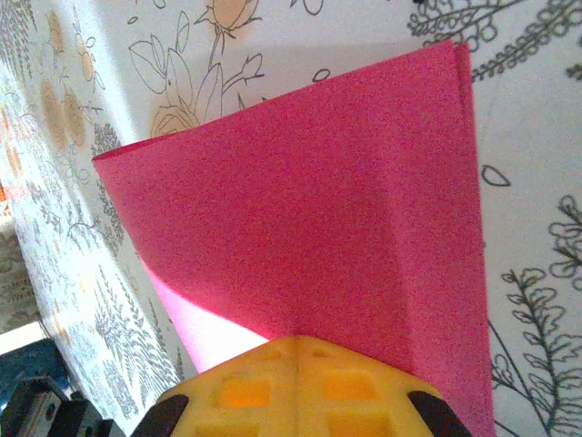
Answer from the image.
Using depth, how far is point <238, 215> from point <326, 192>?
about 29 millimeters
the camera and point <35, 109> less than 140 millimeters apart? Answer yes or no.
no
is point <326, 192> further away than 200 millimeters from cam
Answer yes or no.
no
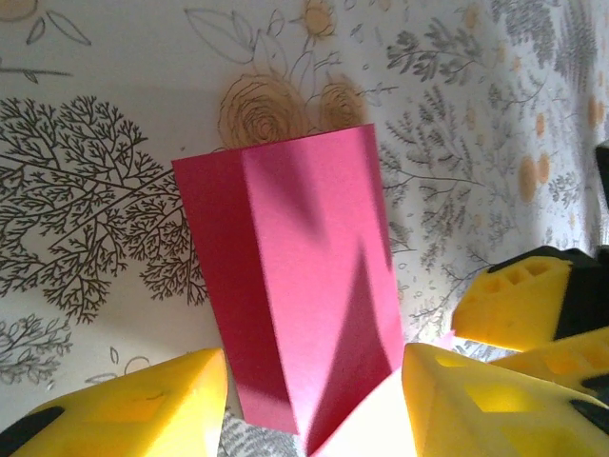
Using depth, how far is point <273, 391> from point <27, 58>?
about 114 millimeters
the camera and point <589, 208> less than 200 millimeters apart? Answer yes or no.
no
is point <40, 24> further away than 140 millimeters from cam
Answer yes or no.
no
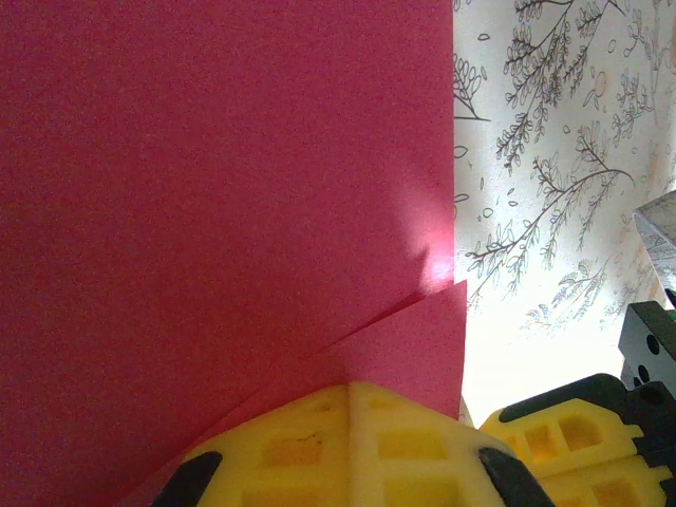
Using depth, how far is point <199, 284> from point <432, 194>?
about 57 millimeters
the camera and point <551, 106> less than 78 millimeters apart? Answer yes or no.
no
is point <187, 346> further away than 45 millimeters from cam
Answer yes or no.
yes
